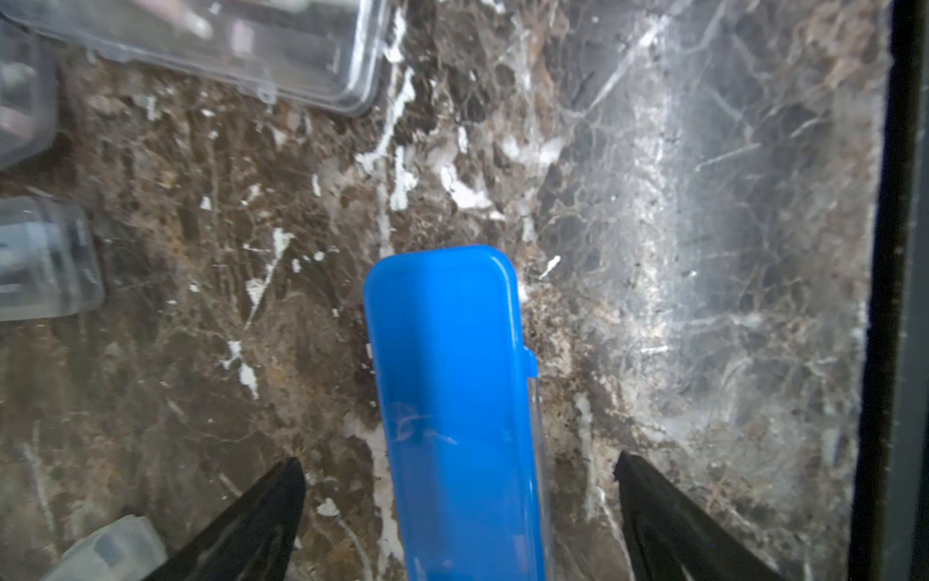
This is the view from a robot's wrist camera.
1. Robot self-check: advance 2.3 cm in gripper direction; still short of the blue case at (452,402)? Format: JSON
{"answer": false}
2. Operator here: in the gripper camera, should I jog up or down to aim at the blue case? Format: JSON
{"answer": "up"}
